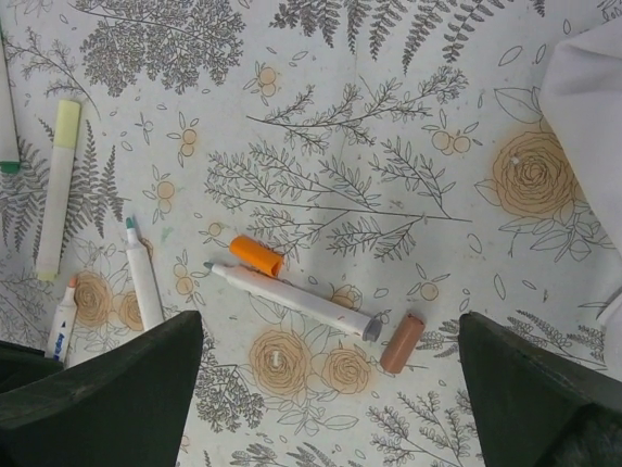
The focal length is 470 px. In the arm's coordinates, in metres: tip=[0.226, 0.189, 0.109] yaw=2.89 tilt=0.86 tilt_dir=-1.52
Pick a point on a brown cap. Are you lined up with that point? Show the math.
Brown cap: pixel (402, 342)
Spot straight below the gripper: (399, 284)
Error right in the picture: about 0.003 m
Error up in the picture: about -0.029 m
Picture right, in the arm's axes = (cos(yaw), sin(yaw)) = (cos(2.89), sin(2.89)) = (-0.969, 0.249)
Picture up, in the arm's axes = (-sin(yaw), cos(yaw)) = (-0.249, -0.969)
Move = error right * picture right + error up * picture up = 0.003 * (-0.969, 0.249) + (-0.029) * (-0.249, -0.969) = (0.004, 0.029) m
Goal = tip + move = (0.226, 0.189) + (0.004, 0.029) = (0.230, 0.218) m
Length of the move = sqrt(0.004^2 + 0.029^2) = 0.029 m
Lined up (within 0.02 m)? 0.029 >= 0.02, so no
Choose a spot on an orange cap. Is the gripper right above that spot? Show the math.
Orange cap: pixel (256, 255)
Spot straight below the gripper: (399, 284)
Error right in the picture: about -0.079 m
Error up in the picture: about 0.015 m
Picture right, in the arm's axes = (cos(yaw), sin(yaw)) = (cos(2.89), sin(2.89)) = (-0.969, 0.249)
Picture up, in the arm's axes = (-sin(yaw), cos(yaw)) = (-0.249, -0.969)
Move = error right * picture right + error up * picture up = -0.079 * (-0.969, 0.249) + 0.015 * (-0.249, -0.969) = (0.073, -0.034) m
Goal = tip + move = (0.226, 0.189) + (0.073, -0.034) = (0.299, 0.155) m
Length of the move = sqrt(0.073^2 + (-0.034)^2) = 0.081 m
Lined up (within 0.02 m)? 0.081 >= 0.02, so no
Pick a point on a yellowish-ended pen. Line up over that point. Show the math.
Yellowish-ended pen: pixel (58, 190)
Spot straight below the gripper: (399, 284)
Error right in the picture: about -0.233 m
Error up in the picture: about 0.057 m
Picture right, in the arm's axes = (cos(yaw), sin(yaw)) = (cos(2.89), sin(2.89)) = (-0.969, 0.249)
Picture up, in the arm's axes = (-sin(yaw), cos(yaw)) = (-0.249, -0.969)
Move = error right * picture right + error up * picture up = -0.233 * (-0.969, 0.249) + 0.057 * (-0.249, -0.969) = (0.212, -0.113) m
Goal = tip + move = (0.226, 0.189) + (0.212, -0.113) = (0.438, 0.076) m
Length of the move = sqrt(0.212^2 + (-0.113)^2) = 0.240 m
Lined up already (within 0.02 m)? 0.240 >= 0.02, so no
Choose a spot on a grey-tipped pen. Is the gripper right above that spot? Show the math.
Grey-tipped pen: pixel (296, 301)
Spot straight below the gripper: (399, 284)
Error right in the picture: about -0.054 m
Error up in the picture: about -0.010 m
Picture right, in the arm's axes = (cos(yaw), sin(yaw)) = (cos(2.89), sin(2.89)) = (-0.969, 0.249)
Picture up, in the arm's axes = (-sin(yaw), cos(yaw)) = (-0.249, -0.969)
Move = error right * picture right + error up * picture up = -0.054 * (-0.969, 0.249) + (-0.010) * (-0.249, -0.969) = (0.055, -0.004) m
Goal = tip + move = (0.226, 0.189) + (0.055, -0.004) = (0.281, 0.185) m
Length of the move = sqrt(0.055^2 + (-0.004)^2) = 0.055 m
Lined up (within 0.02 m)? 0.055 >= 0.02, so no
